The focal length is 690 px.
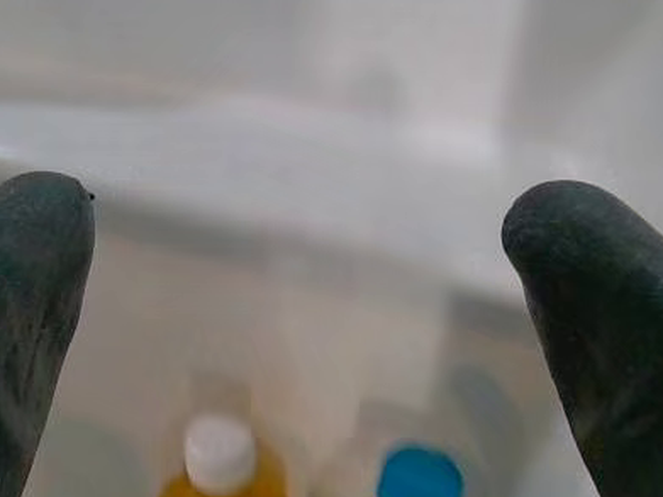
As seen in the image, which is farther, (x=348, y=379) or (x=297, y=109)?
(x=348, y=379)

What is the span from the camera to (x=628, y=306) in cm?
7.9

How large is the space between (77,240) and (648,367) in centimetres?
6.9

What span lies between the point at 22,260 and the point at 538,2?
0.576 feet

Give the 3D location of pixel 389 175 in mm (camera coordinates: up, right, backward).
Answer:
(23, 17, -214)

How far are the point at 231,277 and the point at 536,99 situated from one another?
0.435ft

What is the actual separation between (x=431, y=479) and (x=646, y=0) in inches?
6.59

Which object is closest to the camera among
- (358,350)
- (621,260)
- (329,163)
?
(621,260)

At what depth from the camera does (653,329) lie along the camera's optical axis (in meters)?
0.075

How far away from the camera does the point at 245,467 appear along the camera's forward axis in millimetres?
275

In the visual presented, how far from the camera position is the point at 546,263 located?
9.5 centimetres

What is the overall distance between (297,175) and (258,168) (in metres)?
0.012

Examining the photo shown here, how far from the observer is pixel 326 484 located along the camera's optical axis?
306 millimetres

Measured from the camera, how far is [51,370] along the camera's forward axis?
3.26 inches

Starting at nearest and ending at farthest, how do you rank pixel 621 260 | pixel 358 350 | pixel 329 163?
pixel 621 260
pixel 329 163
pixel 358 350

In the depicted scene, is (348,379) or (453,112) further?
(348,379)

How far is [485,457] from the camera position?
0.264 m

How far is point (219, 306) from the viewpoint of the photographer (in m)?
0.284

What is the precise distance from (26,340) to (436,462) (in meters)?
0.211

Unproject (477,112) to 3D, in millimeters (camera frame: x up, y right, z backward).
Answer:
(43, 45, -218)

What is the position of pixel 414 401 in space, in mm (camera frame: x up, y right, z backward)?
(-57, 31, -273)

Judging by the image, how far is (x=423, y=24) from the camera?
212mm

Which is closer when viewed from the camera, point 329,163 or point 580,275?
point 580,275
